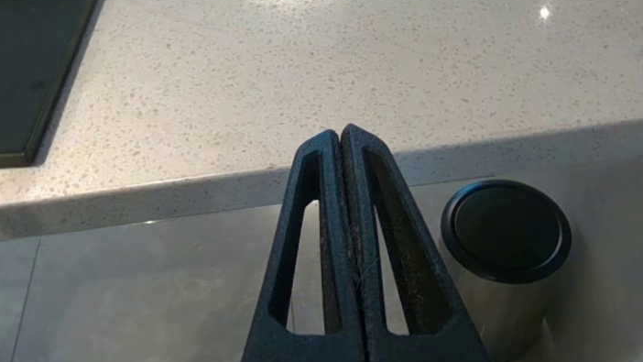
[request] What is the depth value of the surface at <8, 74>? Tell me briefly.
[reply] Looks like 0.458 meters.
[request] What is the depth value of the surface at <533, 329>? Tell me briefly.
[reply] Looks like 1.051 meters.
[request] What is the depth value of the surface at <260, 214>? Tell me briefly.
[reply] Looks like 1.355 meters.
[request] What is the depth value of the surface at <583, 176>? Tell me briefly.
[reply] Looks like 0.917 meters.
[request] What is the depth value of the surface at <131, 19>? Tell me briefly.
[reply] Looks like 0.497 meters.
